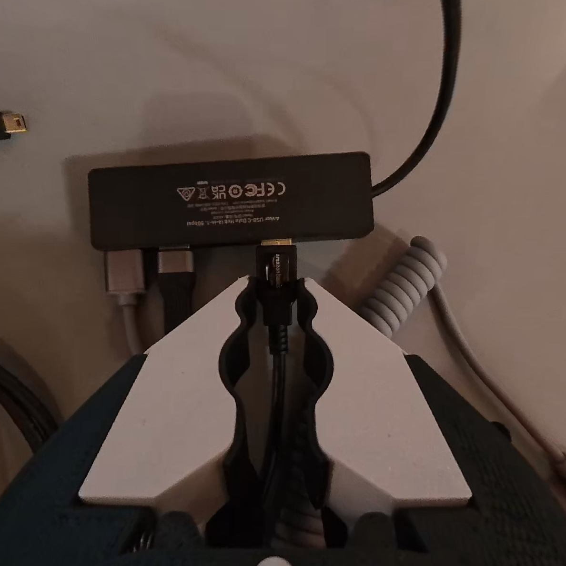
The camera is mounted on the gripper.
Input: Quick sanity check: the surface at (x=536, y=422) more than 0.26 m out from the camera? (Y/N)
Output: N
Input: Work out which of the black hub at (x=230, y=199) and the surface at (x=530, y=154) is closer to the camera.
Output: the black hub at (x=230, y=199)
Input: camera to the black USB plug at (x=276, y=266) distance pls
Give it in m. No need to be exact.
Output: roughly 0.15 m
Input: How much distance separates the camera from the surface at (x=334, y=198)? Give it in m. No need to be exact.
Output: roughly 0.15 m
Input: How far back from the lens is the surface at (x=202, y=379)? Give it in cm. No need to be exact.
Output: roughly 9 cm
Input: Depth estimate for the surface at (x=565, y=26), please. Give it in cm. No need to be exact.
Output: roughly 23 cm
